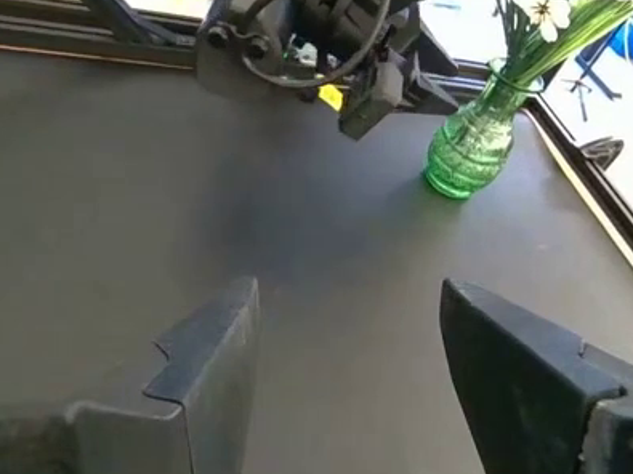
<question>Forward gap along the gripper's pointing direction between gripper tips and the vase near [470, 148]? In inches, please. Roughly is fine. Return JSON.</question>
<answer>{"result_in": 16}</answer>
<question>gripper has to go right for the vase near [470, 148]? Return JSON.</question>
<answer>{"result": true}</answer>
